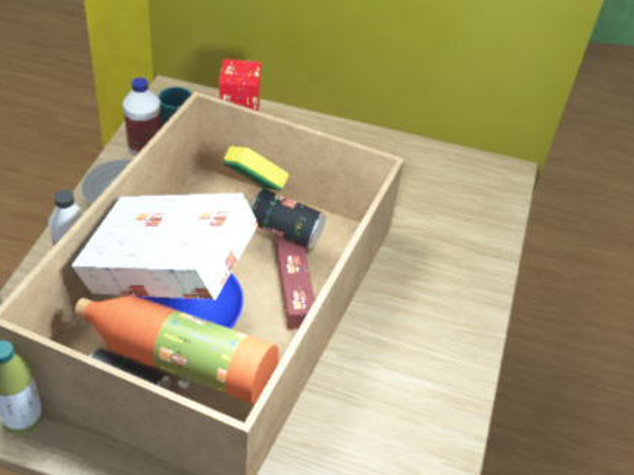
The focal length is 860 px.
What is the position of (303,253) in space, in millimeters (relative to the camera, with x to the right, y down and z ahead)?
(-23, 28, 1470)

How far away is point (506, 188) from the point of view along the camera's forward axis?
1.699 m

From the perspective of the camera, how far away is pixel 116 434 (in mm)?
1224

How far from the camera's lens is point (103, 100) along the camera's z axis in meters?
2.756

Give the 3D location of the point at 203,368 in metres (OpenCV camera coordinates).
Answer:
(-0.155, 0.180, 1.168)

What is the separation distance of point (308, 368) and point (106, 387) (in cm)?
31.5

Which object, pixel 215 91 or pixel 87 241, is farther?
pixel 215 91

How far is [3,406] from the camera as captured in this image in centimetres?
117.3

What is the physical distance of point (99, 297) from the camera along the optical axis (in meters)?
1.416

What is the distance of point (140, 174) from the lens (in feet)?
4.714

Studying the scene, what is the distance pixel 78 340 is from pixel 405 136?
805 mm

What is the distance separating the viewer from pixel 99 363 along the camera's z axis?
3.675 ft

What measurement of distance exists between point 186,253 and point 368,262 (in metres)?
0.408

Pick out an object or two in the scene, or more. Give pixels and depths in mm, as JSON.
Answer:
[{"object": "can", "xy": [287, 218], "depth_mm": 1448}, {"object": "box", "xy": [293, 281], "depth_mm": 1423}, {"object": "bottle", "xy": [13, 390], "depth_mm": 1149}]

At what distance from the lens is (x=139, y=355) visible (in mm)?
1208

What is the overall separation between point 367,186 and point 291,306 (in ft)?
0.919
